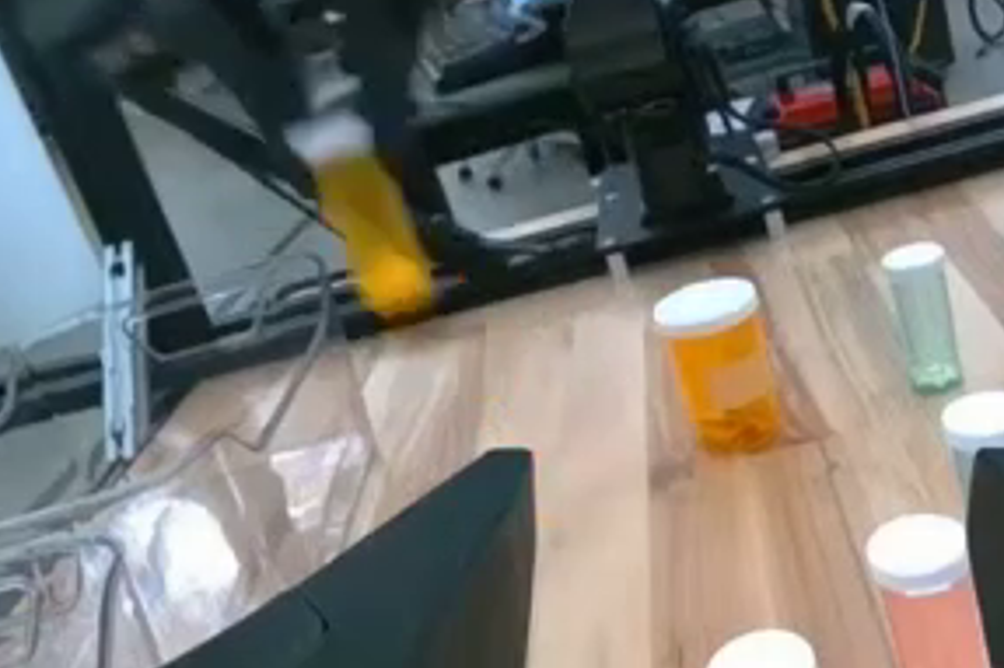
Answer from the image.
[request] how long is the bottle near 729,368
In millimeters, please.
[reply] Around 88mm
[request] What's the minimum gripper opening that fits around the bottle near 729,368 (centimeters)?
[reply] Around 4.8cm
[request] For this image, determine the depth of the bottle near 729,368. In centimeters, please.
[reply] Around 55.0cm
